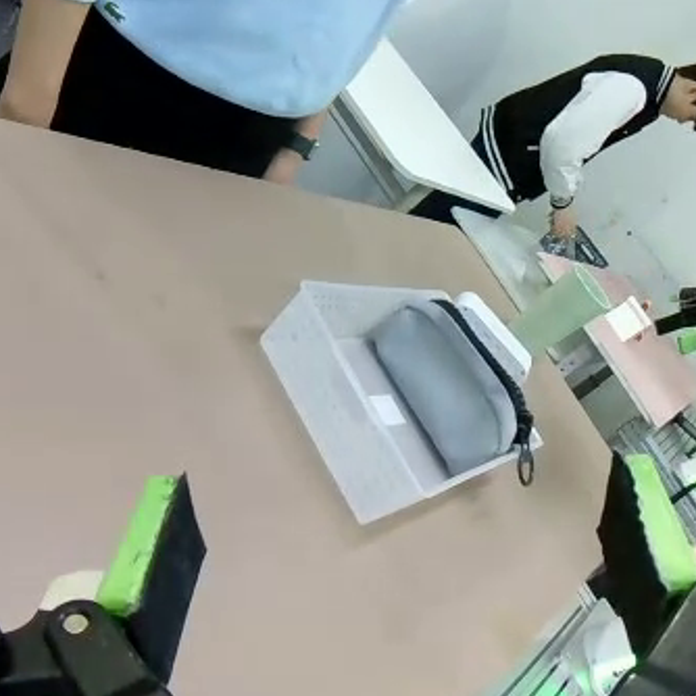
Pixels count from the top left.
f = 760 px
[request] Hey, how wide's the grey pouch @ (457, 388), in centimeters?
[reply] 10.1 cm.
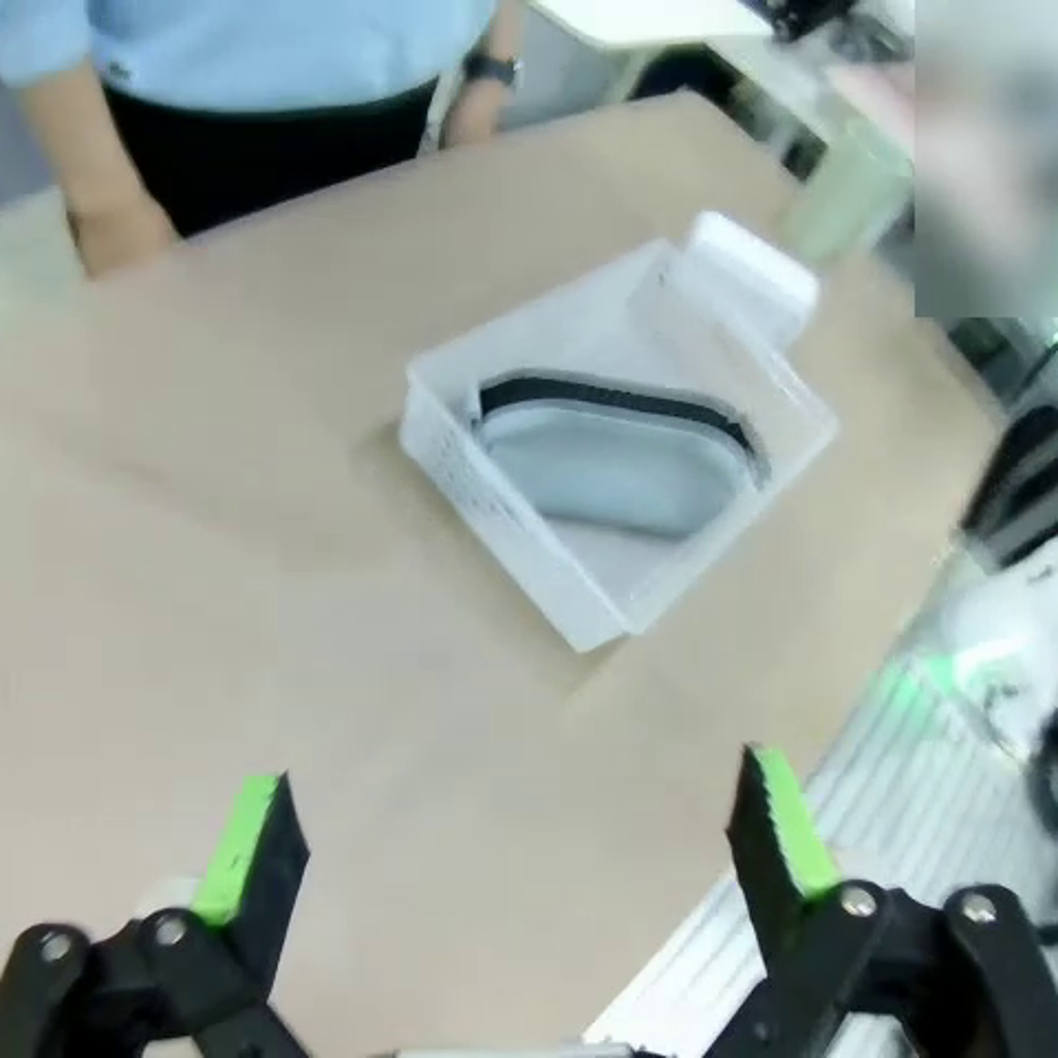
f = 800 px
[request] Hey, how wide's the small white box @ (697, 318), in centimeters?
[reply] 21.4 cm.
